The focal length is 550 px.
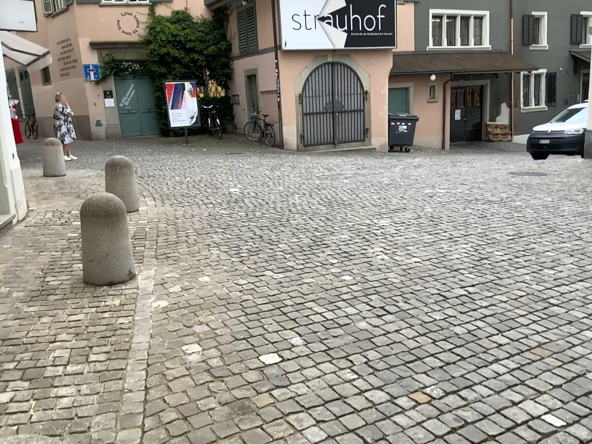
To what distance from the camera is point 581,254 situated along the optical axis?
4979 mm

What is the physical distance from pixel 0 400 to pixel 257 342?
1327mm

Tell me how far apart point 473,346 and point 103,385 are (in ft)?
6.66

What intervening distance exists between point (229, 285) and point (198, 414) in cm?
169

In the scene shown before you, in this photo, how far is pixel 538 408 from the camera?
254 centimetres

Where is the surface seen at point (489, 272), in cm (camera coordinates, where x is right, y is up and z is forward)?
(157, -41, 445)

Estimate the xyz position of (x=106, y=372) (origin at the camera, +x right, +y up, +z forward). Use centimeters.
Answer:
(-99, -79, 284)

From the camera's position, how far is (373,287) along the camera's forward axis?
4061mm

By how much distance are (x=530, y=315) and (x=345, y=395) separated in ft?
5.42

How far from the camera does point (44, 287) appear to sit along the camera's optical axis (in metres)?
4.10

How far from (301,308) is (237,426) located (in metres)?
1.37

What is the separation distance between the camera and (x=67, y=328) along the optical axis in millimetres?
3375

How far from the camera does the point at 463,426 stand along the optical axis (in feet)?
7.81

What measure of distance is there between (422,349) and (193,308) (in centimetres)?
152

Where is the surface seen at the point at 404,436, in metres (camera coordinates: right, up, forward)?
(0.46, -0.91, 2.31)

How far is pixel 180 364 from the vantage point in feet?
9.54

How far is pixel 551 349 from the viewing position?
313cm

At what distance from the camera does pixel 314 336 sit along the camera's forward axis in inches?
128
